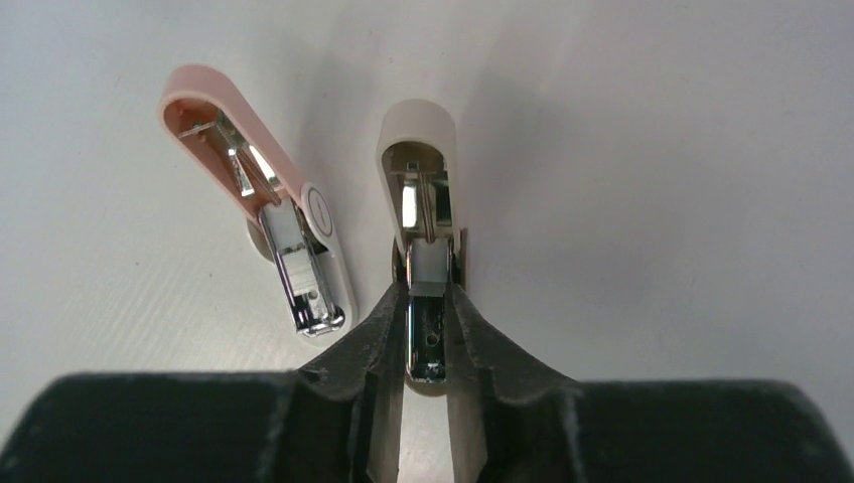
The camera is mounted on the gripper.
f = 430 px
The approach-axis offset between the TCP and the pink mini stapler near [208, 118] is three centimetres.
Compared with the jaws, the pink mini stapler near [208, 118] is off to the left.
